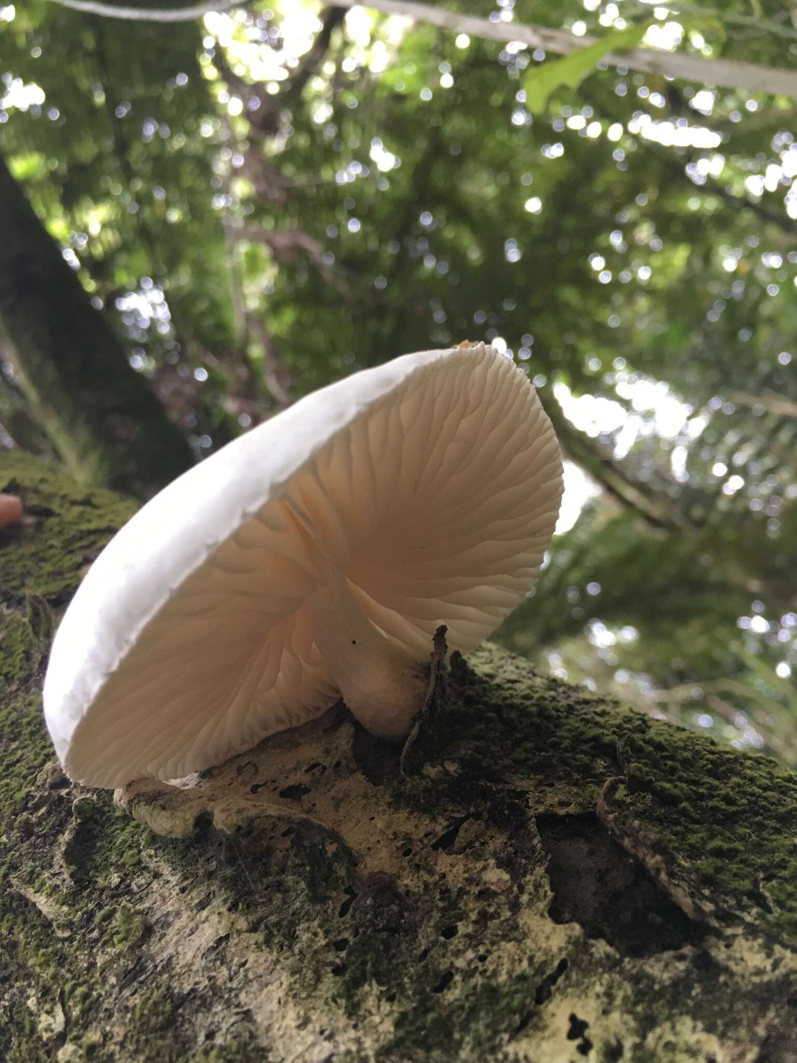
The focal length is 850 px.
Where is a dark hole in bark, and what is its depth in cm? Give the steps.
Position in the image: (609, 889)
Endpoints: (537, 823), (677, 948)
Span in pixels = √((677 - 537)² + (948 - 823)²) = 188 px
Real span ≈ 2.6 cm
Depth = focal length · real span / span in pixels = 850 · 2.6 / 188 = 11.8 cm
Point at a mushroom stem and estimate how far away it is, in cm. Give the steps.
Position in the image: (365, 662)
Endpoints: (320, 584), (407, 733)
Span in pixels = √((407 - 320)² + (733 - 584)²) = 173 px
Real span ≈ 3.1 cm
Depth = focal length · real span / span in pixels = 850 · 3.1 / 173 = 15.2 cm
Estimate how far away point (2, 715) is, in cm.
18.0
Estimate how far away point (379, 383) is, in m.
0.111
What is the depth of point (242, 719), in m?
0.166
